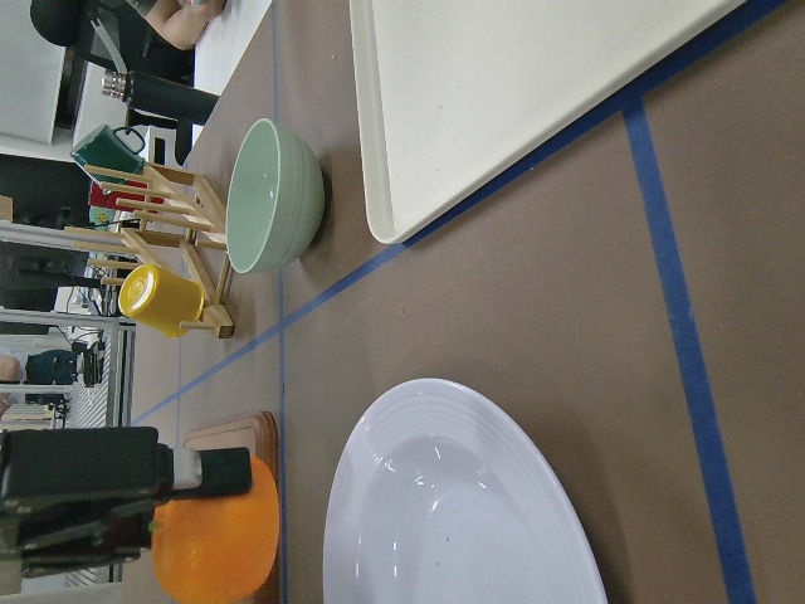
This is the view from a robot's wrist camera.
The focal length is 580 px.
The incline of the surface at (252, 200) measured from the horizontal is 58 degrees.
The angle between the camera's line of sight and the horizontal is 33 degrees.
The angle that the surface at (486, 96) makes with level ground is 0 degrees.
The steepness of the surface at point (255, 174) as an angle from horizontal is 53 degrees.
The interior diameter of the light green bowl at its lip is 128 mm.
